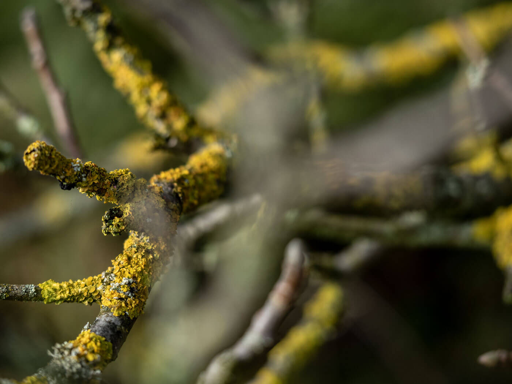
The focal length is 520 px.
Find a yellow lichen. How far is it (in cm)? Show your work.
Pixel: (134, 274)
Opposite edges: (112, 312), (153, 238)
Size in pixels = √((153 − 112)² + (312 − 238)²) = 85 px
Real size ≈ 2.0 cm
Distance = focal length × real size ÷ size in pixels = 520 × 2.0 ÷ 85 = 12.2 cm
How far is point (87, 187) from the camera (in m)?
0.118
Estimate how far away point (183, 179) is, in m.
0.150
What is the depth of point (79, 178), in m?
0.116
